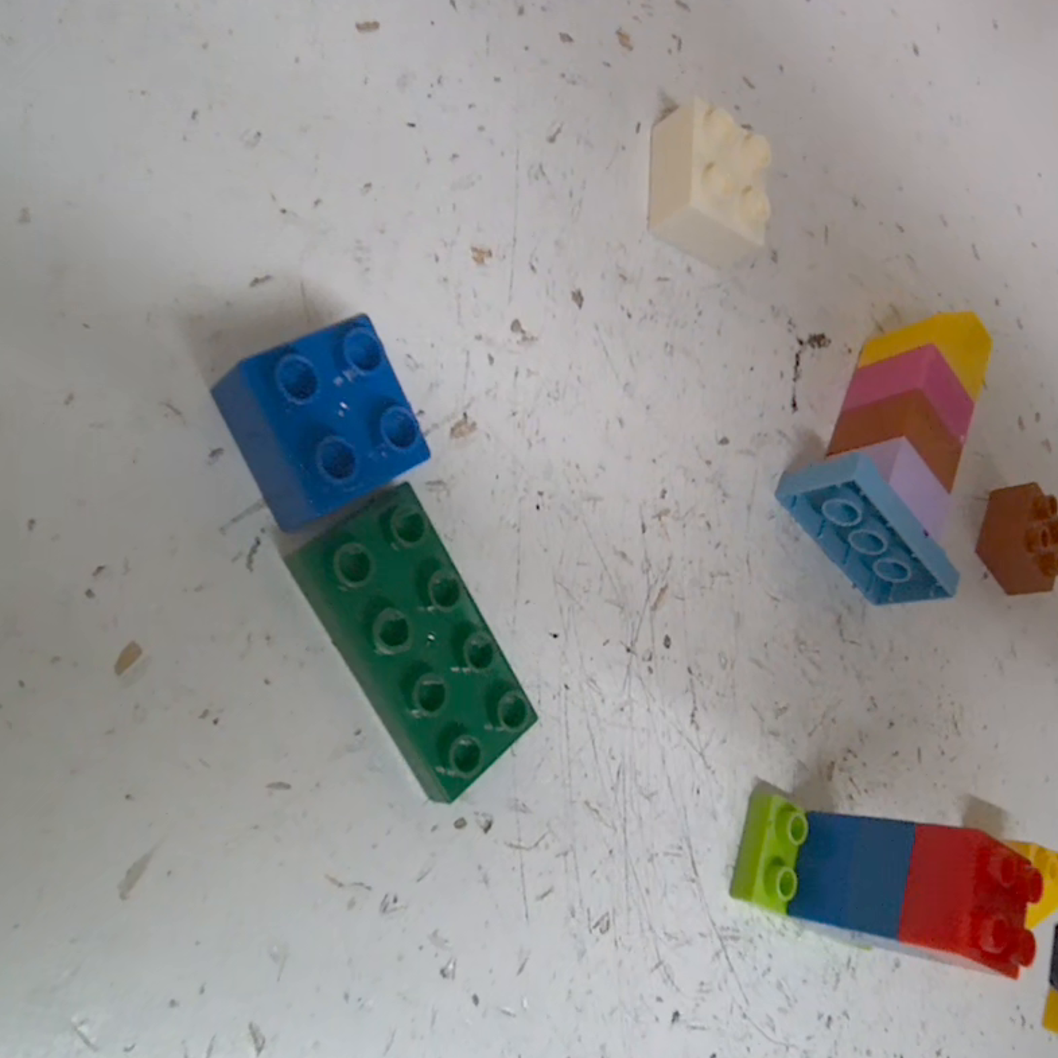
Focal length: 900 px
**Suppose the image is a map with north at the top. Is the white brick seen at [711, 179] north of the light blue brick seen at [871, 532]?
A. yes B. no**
A

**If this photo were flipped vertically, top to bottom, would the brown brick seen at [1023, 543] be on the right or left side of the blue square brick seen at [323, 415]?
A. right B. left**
A

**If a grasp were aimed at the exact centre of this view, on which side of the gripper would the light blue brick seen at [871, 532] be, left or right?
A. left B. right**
B

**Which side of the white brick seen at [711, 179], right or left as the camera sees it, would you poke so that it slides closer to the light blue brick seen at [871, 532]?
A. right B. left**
B

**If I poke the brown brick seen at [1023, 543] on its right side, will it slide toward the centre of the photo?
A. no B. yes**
B

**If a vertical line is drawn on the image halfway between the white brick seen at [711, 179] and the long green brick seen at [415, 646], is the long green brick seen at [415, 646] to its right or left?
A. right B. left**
B

